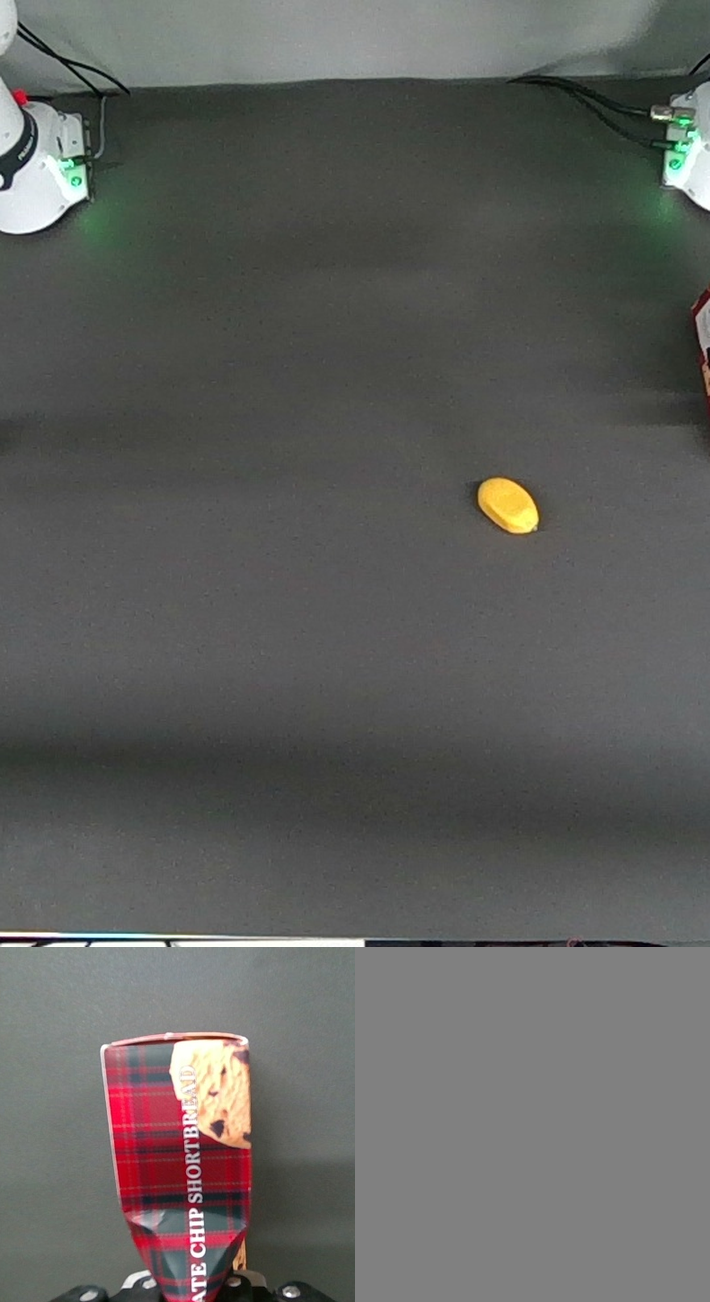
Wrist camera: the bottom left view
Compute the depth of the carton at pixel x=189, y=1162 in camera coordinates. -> about 10.2 cm
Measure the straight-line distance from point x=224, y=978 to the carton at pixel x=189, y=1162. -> about 11.3 cm
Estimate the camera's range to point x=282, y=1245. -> about 18.7 cm
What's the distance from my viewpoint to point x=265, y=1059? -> about 17.8 cm
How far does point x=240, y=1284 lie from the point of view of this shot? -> about 11.1 cm
